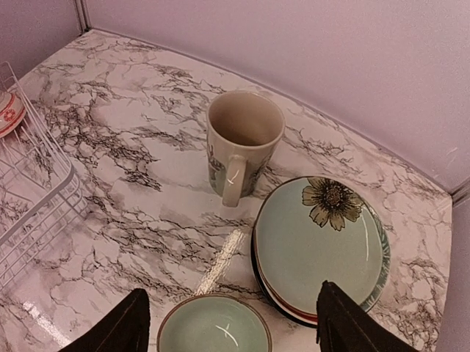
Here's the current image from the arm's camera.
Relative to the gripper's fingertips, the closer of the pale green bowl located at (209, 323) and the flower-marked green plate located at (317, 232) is the pale green bowl.
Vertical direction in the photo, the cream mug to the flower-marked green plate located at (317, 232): down.
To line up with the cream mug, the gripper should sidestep right.
